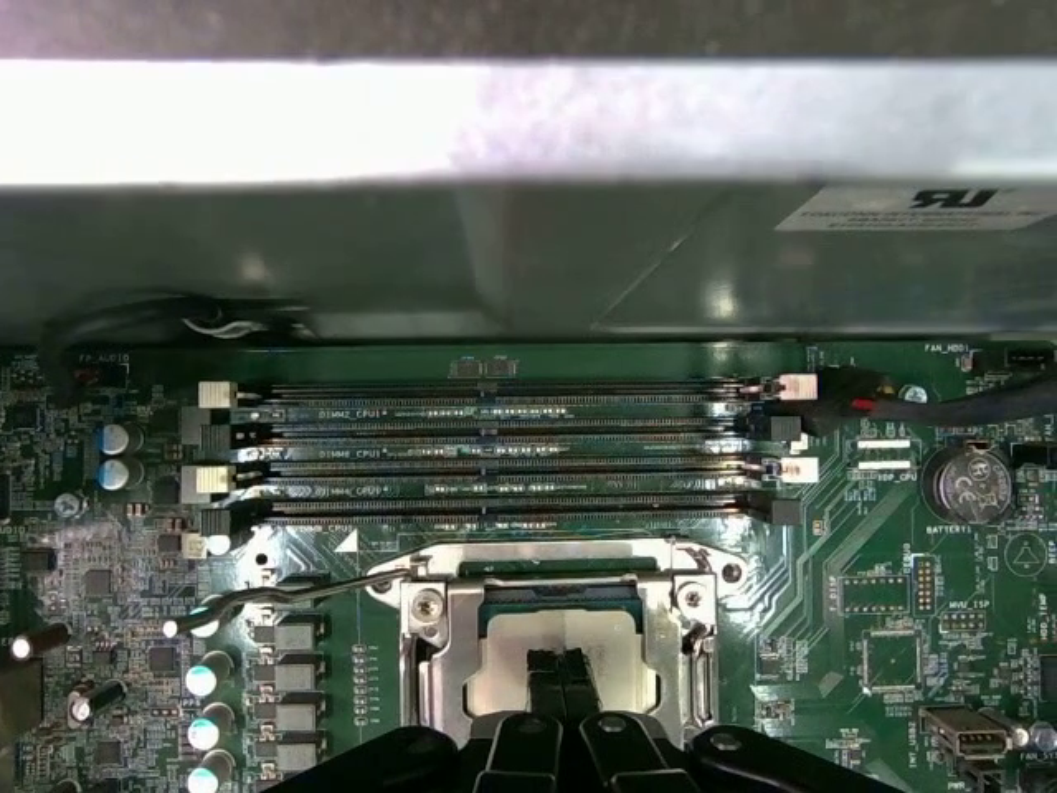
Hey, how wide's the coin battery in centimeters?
2.3
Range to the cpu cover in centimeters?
16.7
